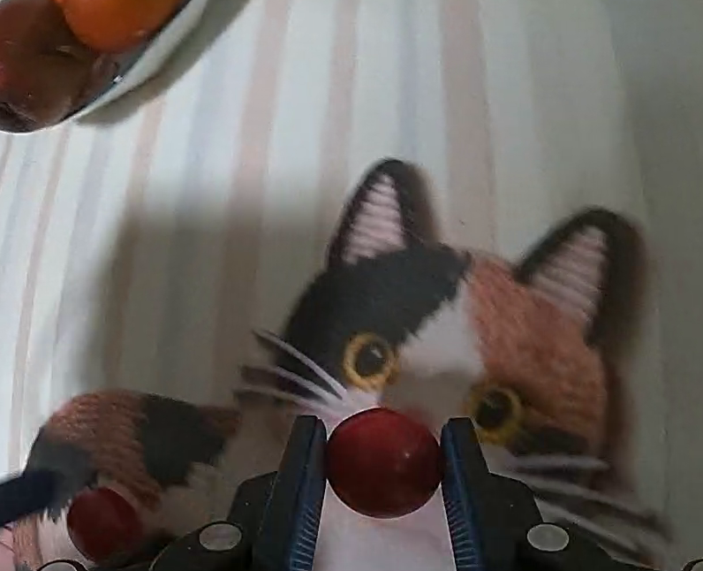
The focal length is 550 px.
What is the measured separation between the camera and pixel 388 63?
185 mm

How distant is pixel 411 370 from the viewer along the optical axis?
0.15 metres

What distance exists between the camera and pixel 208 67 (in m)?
0.23

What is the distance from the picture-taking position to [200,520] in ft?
0.56

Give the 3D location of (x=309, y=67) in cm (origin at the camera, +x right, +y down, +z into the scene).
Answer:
(-1.7, -8.5, 20.1)

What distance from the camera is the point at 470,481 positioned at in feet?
0.31

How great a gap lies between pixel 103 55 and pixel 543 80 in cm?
18.4

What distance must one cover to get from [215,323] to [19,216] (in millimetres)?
182

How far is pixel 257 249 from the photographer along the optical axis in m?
0.19

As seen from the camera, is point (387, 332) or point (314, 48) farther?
point (314, 48)

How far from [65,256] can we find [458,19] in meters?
0.21

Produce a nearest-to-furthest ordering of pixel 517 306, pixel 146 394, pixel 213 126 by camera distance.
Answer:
pixel 517 306
pixel 146 394
pixel 213 126

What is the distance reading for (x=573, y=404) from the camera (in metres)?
0.13

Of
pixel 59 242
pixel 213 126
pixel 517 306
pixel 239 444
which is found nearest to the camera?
pixel 517 306

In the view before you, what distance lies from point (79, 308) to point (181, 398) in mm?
81

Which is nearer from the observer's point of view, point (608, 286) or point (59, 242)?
point (608, 286)

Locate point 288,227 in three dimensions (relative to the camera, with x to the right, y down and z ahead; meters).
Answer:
(-0.022, -0.020, 0.185)

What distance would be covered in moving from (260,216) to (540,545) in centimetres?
14.8

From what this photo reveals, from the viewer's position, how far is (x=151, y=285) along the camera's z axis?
20.9 centimetres

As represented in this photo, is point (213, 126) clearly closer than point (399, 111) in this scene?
No

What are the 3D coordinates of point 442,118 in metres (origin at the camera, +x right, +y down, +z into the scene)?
(0.029, -0.054, 0.169)

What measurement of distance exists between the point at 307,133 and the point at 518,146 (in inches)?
3.03

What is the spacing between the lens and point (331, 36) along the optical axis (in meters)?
0.20
